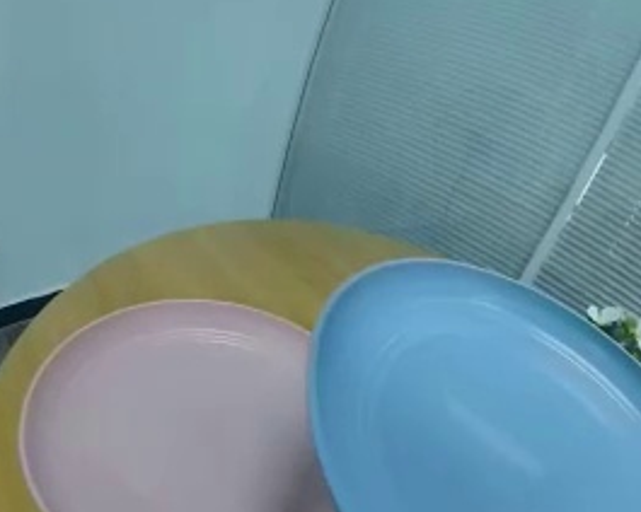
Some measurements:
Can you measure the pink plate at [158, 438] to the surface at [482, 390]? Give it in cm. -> About 22.5cm
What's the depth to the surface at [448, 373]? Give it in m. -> About 0.143m
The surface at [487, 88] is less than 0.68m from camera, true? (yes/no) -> No
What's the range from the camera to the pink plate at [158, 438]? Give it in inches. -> About 9.4in
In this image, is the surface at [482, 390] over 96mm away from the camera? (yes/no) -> Yes
